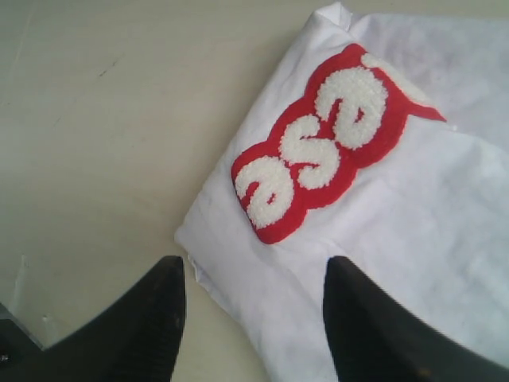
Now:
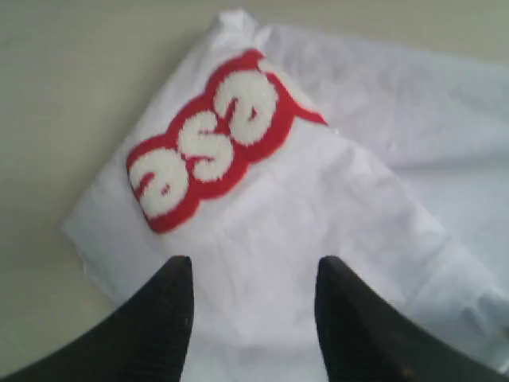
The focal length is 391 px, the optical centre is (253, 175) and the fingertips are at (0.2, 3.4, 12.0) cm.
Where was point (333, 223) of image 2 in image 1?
[461, 233]
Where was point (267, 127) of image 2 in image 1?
[377, 128]
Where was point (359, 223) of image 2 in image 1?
[492, 233]
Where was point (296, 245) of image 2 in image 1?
[416, 258]
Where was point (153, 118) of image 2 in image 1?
[254, 126]
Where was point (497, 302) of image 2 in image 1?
out of view
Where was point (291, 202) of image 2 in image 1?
[408, 210]
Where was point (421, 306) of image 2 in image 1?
out of view
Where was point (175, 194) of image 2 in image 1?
[281, 203]
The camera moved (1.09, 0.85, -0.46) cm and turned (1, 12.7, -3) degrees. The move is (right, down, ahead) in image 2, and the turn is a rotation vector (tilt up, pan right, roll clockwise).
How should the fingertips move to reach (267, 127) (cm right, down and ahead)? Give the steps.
In image 1: (377, 128)
Lens distortion: small
Without the rotation = (377, 128) rotated by (-1, -12.7, 3) degrees = (288, 141)
Parallax in x = 288 - 267 = 21 px
Pixels from centre = 288 - 253 = 35 px
Depth = (focal length · move right - pixels from centre · move ahead) / parallax = (391 · 1.09 - 35 · (-0.46)) / 21 = (426.19 - (-16.1)) / 21 = 442.29 / 21 = 21.1 cm
Right of the camera = (x - centre x) · depth / focal length = (267 - 253) · 21.1 / 391 = 0.8 cm
Down from the camera = (y - centre y) · depth / focal length = (127 - 175) · 21.1 / 391 = -2.6 cm
Offset = (right, down, depth) - fingertips = (0.8, -2.6, 21.1) - (0.2, 3.4, 12.0) = (0.6, -6.0, 9.1) cm
Is that point where the fingertips would close? no
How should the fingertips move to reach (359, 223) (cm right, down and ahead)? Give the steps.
In image 1: (492, 233)
Lens distortion: small
Without the rotation = (492, 233) rotated by (-1, -12.7, 3) degrees = (383, 243)
Parallax in x = 383 - 359 = 24 px
Pixels from centre = 383 - 253 = 130 px
Depth = (focal length · move right - pixels from centre · move ahead) / parallax = (391 · 1.09 - 130 · (-0.46)) / 24 = (426.19 - (-59.8)) / 24 = 485.99 / 24 = 20.2 cm
Right of the camera = (x - centre x) · depth / focal length = (359 - 253) · 20.2 / 391 = 5.5 cm
Down from the camera = (y - centre y) · depth / focal length = (223 - 175) · 20.2 / 391 = 2.5 cm
Offset = (right, down, depth) - fingertips = (5.5, 2.5, 20.2) - (0.2, 3.4, 12.0) = (5.3, -0.9, 8.2) cm
Is that point where the fingertips would close? no
